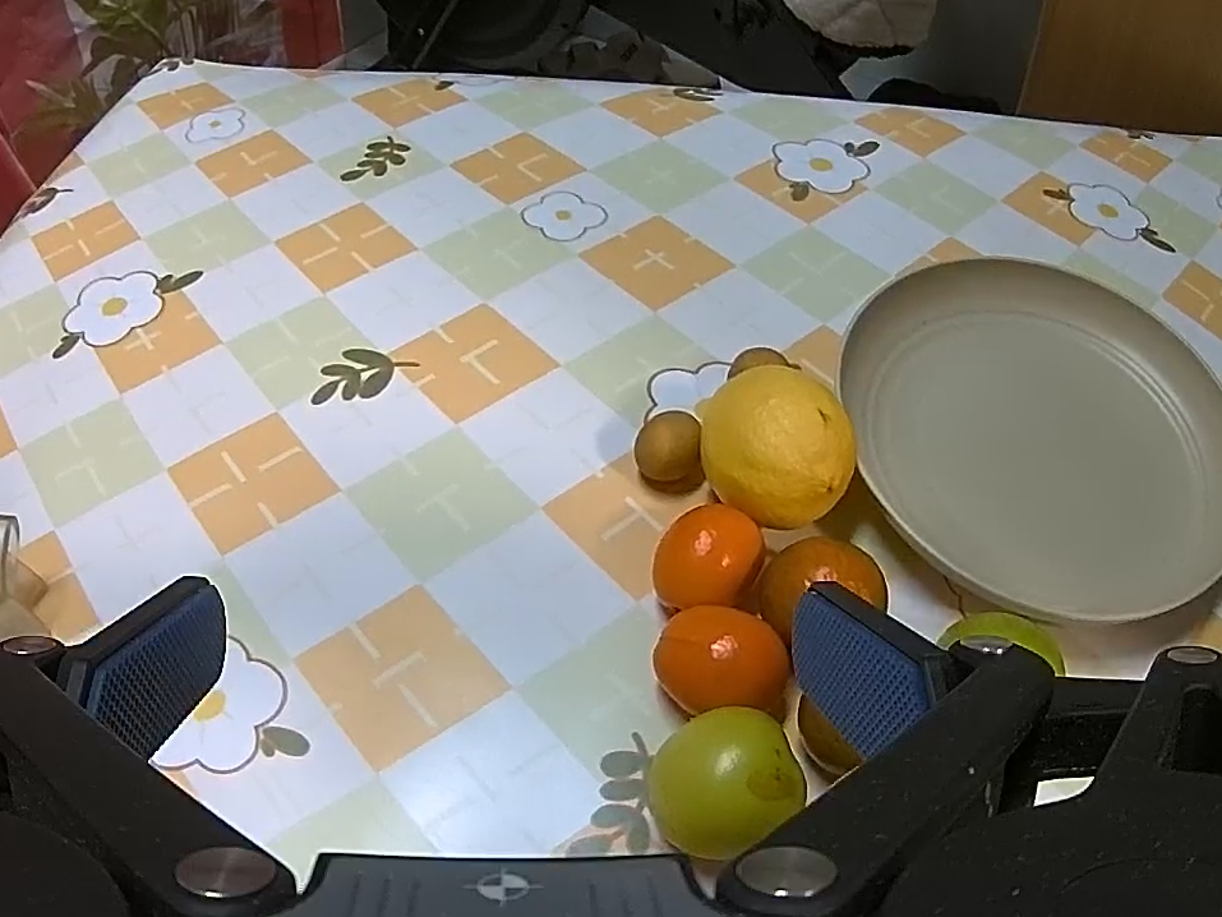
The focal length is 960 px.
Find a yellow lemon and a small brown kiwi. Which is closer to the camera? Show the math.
Yellow lemon: pixel (779, 438), depth ≈ 31.6 cm
Small brown kiwi: pixel (665, 450), depth ≈ 35.7 cm
Comparison: 31.6 < 35.7
Closer: yellow lemon
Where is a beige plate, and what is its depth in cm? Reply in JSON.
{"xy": [1041, 432], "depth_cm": 36.5}
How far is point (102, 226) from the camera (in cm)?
51.4
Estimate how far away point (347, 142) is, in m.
0.558
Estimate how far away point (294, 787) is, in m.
0.291
